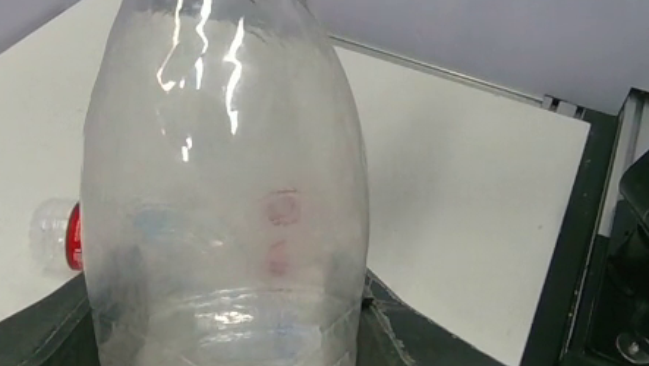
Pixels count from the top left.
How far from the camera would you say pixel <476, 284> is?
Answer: 0.594m
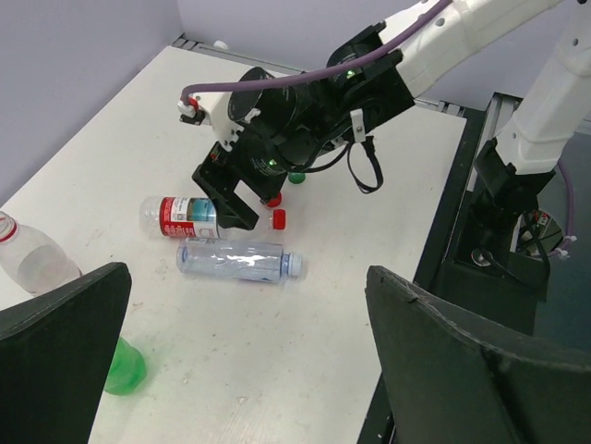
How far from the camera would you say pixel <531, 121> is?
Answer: 0.483m
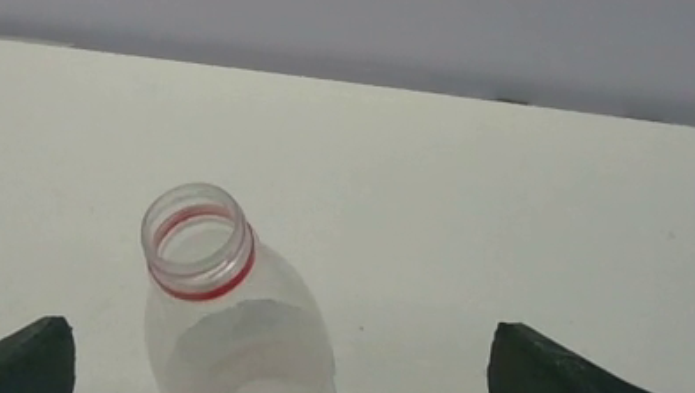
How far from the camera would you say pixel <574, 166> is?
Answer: 0.501m
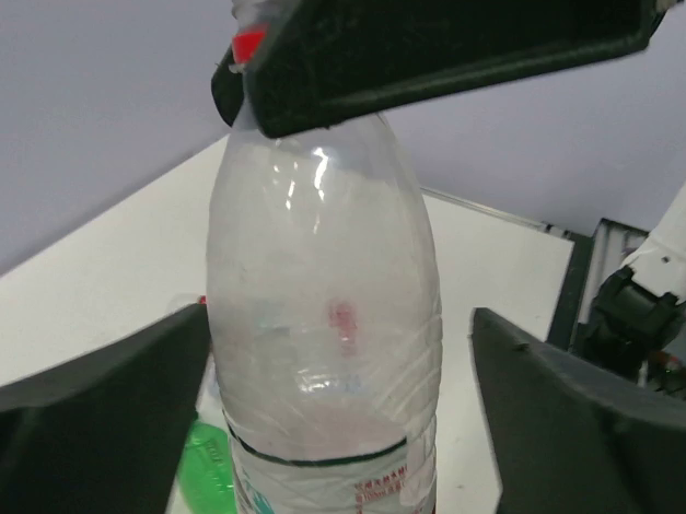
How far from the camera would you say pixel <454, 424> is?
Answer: 0.518m
